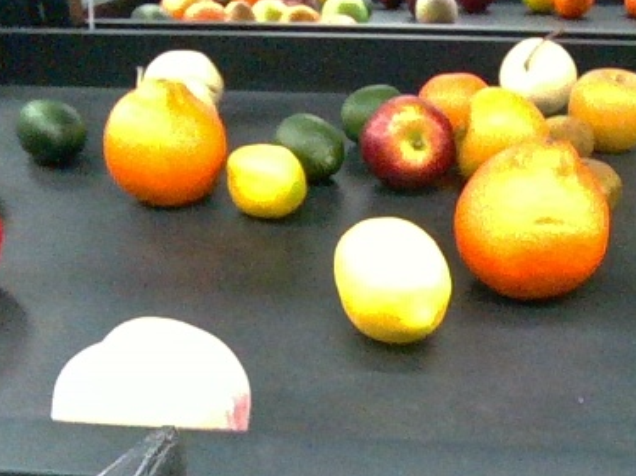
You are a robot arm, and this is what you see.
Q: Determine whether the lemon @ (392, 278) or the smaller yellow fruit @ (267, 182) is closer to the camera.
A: lemon
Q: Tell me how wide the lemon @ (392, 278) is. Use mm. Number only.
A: 66
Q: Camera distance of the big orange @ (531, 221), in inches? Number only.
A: 15.7
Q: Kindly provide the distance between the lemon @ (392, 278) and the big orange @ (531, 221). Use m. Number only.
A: 0.095
